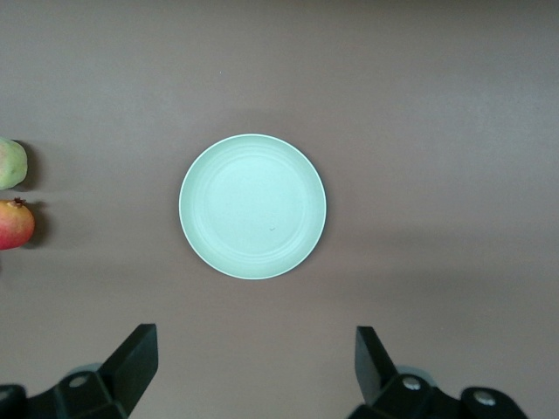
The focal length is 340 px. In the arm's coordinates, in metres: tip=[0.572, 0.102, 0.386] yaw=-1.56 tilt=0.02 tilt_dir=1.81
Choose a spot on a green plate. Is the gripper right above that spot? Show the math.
Green plate: at (251, 206)
Going straight down, the gripper lands at: (277, 219)
Error right in the image ≈ -0.040 m
Error up in the image ≈ 0.021 m
Image right, in the arm's axes = (cos(yaw), sin(yaw)) = (cos(-1.56), sin(-1.56)) = (0.011, -1.000)
Image up, in the arm's axes = (-sin(yaw), cos(yaw)) = (1.000, 0.011)
Move = error right · image right + error up · image up = -0.040 · (0.011, -1.000) + 0.021 · (1.000, 0.011) = (0.021, 0.040) m
New position = tip + move = (0.572, 0.102) + (0.021, 0.040) = (0.593, 0.142) m
Distance to move = √(0.021² + 0.040²) = 0.045 m
Lined up (within 0.02 m)? 0.045 ≥ 0.02, so no
